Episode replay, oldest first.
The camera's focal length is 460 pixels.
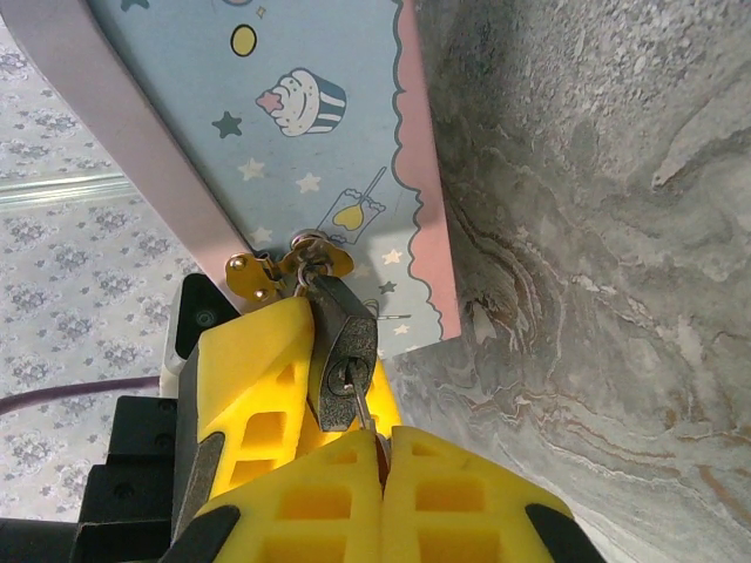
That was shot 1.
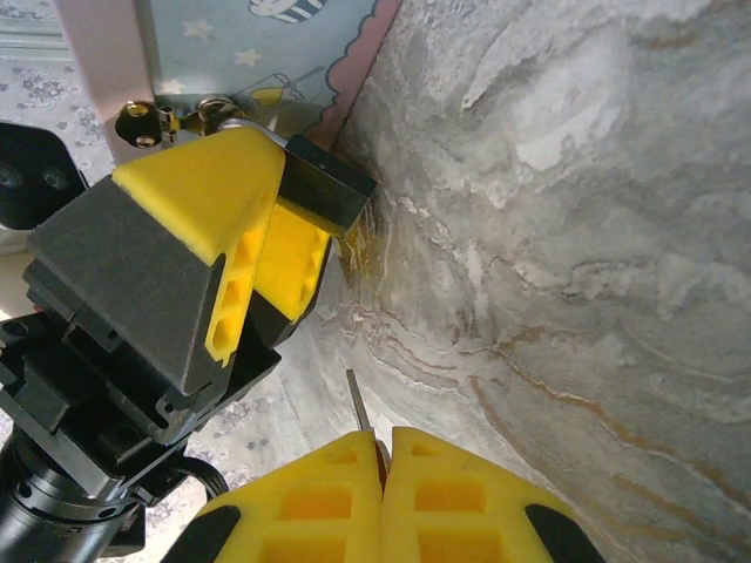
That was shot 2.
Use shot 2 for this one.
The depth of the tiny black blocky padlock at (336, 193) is 14.0 cm.
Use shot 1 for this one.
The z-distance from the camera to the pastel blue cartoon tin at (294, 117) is 10.9 cm.
